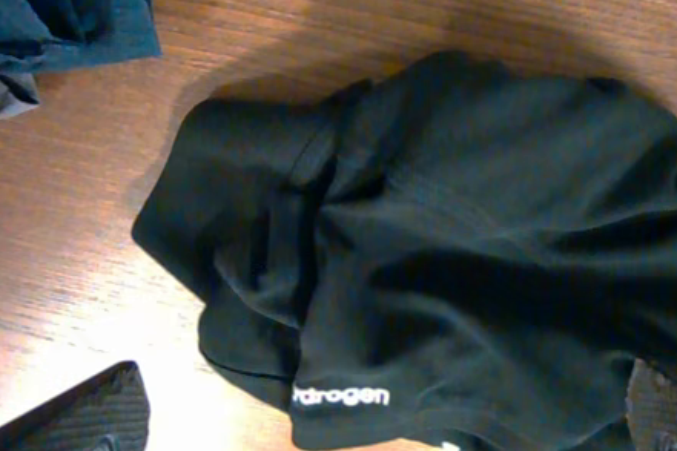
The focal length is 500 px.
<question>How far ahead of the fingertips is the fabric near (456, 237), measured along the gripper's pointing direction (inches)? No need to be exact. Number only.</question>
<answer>4</answer>
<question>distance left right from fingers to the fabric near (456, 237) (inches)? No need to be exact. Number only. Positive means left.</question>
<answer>-1</answer>
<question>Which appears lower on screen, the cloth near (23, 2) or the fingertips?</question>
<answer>the fingertips</answer>
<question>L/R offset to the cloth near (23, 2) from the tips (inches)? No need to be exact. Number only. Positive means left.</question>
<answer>+5</answer>
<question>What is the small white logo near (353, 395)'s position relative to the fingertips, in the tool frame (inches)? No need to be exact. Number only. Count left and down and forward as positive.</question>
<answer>(+1, +4, +3)</answer>
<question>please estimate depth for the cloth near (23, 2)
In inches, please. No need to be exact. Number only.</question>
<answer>6</answer>
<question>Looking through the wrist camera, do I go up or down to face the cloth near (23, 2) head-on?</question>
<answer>up</answer>
